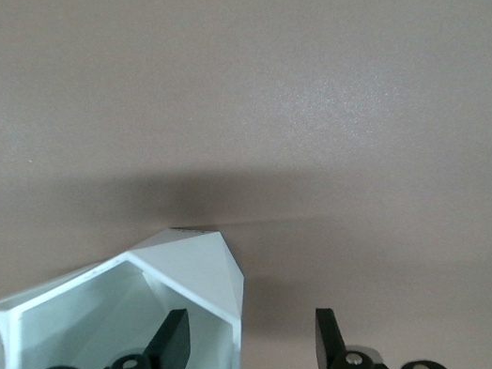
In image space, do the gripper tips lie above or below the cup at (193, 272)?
Below
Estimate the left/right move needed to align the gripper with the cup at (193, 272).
Left by 2.3 cm
